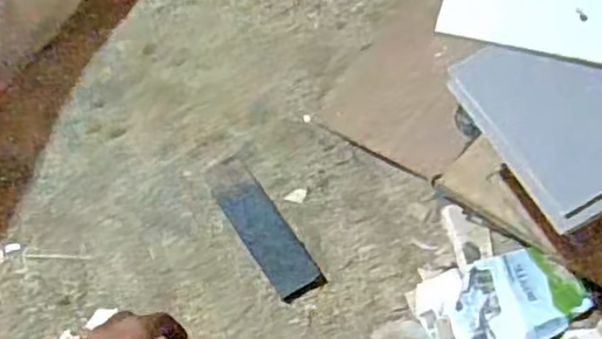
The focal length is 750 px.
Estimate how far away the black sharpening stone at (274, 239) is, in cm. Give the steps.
Edge pixels: (219, 162), (307, 293)
Physical size: about 13.8 cm
Size in pixels = sqrt((307 - 219)^2 + (293 - 162)^2) = 158 px
Depth = focal length * physical size / size in pixels = 750 * 13.8 / 158 = 65.5 cm
